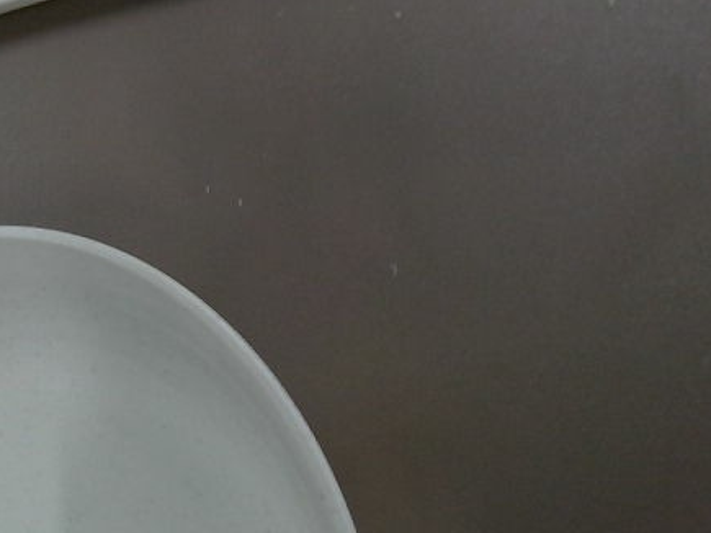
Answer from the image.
Taking 80mm as the threshold, is the spot at [35, 254] beyond it from the camera? Answer: yep
Is the camera more than 560mm away from the spot at [391, 481]? Answer: nope
Any idea how far the spot at [35, 254] is from the spot at [236, 491]? Answer: roughly 76mm
Hey, which is nearer the camera, the spot at [136, 236] or the spot at [612, 349]? Answer: the spot at [612, 349]
